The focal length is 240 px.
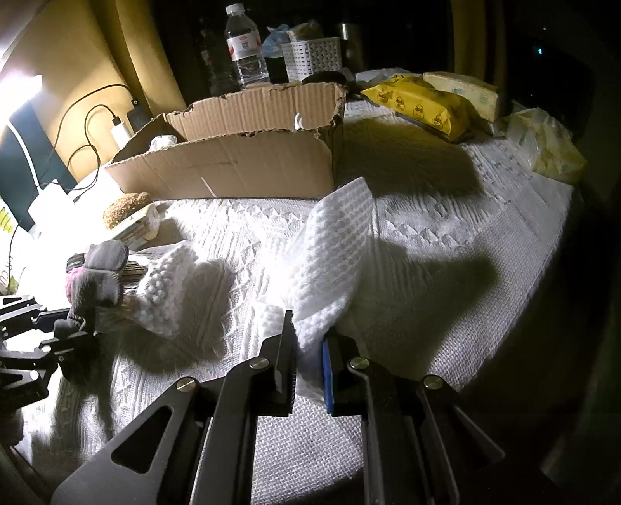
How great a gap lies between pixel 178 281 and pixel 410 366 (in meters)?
0.15

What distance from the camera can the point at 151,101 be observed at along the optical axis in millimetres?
332

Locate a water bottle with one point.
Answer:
(247, 46)

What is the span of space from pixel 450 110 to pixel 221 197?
0.914 feet

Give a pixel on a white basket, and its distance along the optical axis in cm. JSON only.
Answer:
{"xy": [311, 58], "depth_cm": 35.0}

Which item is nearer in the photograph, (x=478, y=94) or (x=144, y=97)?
(x=478, y=94)

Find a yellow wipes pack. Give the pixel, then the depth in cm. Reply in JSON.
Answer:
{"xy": [422, 104], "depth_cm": 23.1}

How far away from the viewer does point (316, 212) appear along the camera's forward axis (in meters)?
0.11

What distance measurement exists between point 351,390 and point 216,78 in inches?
29.91

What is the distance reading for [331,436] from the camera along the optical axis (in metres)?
0.09

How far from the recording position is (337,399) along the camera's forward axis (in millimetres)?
66

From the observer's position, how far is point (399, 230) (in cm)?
16.5

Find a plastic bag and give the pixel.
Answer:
(543, 147)

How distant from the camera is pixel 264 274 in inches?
6.22

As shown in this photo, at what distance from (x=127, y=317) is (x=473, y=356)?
0.21 m

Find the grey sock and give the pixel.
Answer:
[97, 279]

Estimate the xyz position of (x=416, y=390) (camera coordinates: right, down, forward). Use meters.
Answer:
(0.036, 0.046, 0.065)

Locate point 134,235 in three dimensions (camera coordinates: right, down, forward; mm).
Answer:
(-147, -16, 163)

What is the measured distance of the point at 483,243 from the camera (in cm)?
14.7

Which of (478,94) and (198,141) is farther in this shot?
(478,94)

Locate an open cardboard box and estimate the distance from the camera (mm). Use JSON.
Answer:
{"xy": [233, 170], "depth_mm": 178}

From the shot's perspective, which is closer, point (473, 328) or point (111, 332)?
point (473, 328)

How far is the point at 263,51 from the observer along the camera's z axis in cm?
40.4
